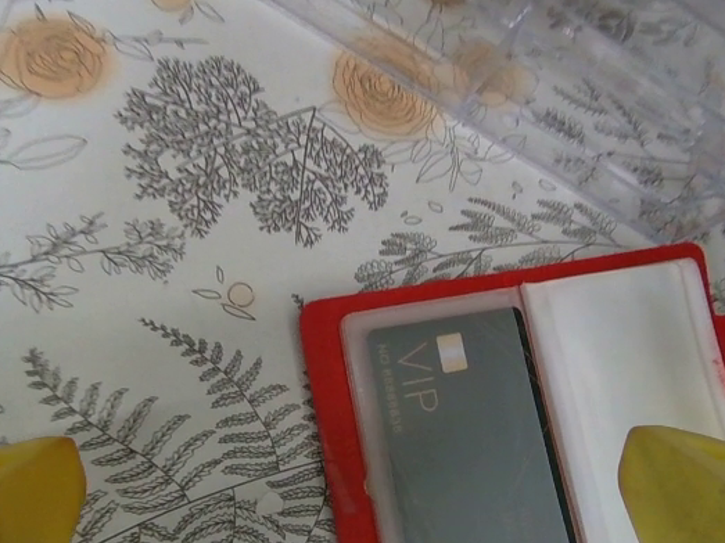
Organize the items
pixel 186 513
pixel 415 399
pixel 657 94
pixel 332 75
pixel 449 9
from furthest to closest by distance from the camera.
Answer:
pixel 657 94, pixel 449 9, pixel 332 75, pixel 415 399, pixel 186 513

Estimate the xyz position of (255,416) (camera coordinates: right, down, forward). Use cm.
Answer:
(-3.0, 4.0, 15.0)

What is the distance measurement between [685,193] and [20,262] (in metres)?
0.240

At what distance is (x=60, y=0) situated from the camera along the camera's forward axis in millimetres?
160

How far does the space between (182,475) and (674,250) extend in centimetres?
18.9

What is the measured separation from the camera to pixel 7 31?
15.3 cm

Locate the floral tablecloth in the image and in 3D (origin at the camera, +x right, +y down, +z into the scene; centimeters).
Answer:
[99,207], at (-7.5, -1.8, 15.0)

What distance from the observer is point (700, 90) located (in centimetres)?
24.1

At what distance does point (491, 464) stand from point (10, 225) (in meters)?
0.152

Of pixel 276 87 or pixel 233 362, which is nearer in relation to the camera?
pixel 233 362

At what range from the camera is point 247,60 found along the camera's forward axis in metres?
0.175

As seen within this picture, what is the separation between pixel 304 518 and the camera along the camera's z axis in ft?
0.486

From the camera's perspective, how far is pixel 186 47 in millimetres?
169

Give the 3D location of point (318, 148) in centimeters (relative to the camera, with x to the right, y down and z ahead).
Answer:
(-1.5, -4.0, 17.6)

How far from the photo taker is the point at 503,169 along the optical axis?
0.197 m

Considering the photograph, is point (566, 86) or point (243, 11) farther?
point (566, 86)

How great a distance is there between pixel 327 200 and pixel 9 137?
93 mm

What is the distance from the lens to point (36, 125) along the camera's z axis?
14.9cm
